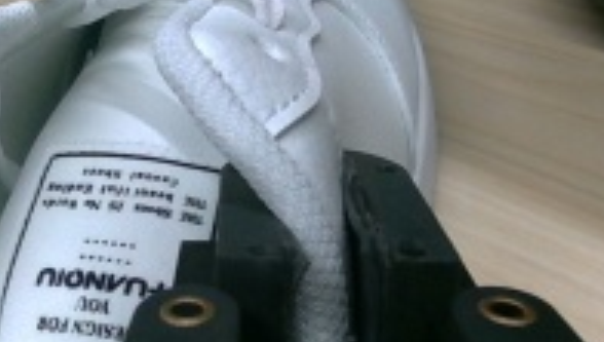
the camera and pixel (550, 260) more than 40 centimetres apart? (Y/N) N.
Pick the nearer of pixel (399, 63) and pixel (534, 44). pixel (399, 63)
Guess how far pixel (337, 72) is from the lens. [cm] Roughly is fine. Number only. 15
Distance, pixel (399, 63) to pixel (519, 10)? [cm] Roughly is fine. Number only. 9
